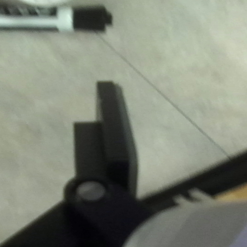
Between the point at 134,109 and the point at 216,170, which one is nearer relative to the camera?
the point at 134,109

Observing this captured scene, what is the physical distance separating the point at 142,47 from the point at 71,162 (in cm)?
16.1

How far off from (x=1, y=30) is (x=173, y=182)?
0.24 m

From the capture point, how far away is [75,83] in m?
0.41

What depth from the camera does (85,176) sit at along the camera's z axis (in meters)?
0.11

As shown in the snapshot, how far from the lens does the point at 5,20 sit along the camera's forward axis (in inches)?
13.44

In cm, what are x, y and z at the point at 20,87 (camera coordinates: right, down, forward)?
(-8.9, -3.1, 41.3)

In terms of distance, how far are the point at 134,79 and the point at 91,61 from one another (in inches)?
1.52

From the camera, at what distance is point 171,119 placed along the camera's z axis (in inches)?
17.02

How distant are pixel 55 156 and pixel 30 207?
102mm

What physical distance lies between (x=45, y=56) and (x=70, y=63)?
2.1cm

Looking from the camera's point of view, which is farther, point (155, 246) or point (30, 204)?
point (30, 204)

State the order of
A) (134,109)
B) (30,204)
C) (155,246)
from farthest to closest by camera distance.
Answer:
(30,204), (134,109), (155,246)

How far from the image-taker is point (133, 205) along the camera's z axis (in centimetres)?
10.3

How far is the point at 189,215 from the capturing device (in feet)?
0.27

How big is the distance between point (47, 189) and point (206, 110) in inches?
7.82

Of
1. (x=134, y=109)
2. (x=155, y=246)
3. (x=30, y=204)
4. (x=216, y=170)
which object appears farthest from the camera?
(x=30, y=204)

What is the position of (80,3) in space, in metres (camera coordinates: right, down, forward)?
(-0.031, -0.087, 0.348)

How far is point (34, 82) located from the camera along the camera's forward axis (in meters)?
0.41

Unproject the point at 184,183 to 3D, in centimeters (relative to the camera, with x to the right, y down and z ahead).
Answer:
(5.9, 5.8, 49.0)

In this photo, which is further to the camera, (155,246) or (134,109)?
(134,109)

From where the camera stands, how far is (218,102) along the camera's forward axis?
412mm

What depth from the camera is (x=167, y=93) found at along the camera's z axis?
409 mm
